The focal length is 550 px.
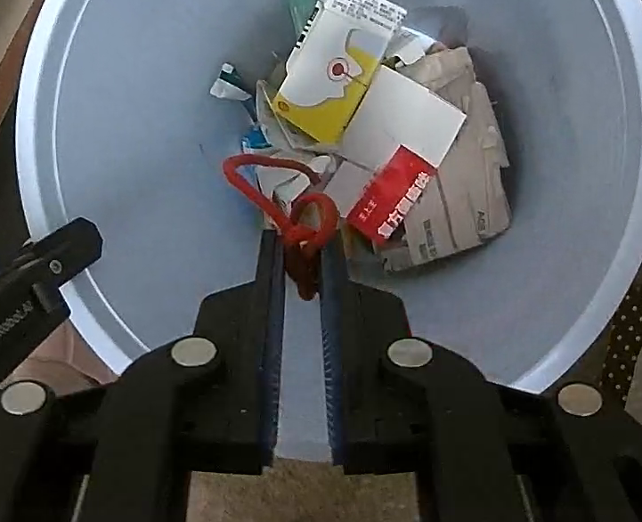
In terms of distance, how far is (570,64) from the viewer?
208 mm

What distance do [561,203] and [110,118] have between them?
21.9cm

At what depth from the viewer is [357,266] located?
0.388 meters

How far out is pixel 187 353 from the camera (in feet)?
0.275

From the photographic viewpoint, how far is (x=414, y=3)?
291 millimetres

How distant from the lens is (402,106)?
323mm

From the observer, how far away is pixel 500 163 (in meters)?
0.329

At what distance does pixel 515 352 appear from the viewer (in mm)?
212

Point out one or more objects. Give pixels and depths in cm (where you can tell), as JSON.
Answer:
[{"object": "trash", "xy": [388, 130], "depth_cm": 33.2}, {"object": "red string", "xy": [304, 236]}]

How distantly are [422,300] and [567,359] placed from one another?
158mm

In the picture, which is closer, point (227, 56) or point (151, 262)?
point (151, 262)

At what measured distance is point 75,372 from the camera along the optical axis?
1.473 feet

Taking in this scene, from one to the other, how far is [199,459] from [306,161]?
0.949 ft

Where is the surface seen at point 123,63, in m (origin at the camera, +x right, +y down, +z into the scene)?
(-0.092, -0.088, 0.230)

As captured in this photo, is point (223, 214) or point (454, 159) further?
point (223, 214)

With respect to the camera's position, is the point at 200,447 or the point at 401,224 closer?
the point at 200,447

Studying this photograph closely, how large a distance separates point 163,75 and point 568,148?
208 millimetres

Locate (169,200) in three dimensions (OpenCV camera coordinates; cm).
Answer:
(-8.7, -3.3, 30.8)
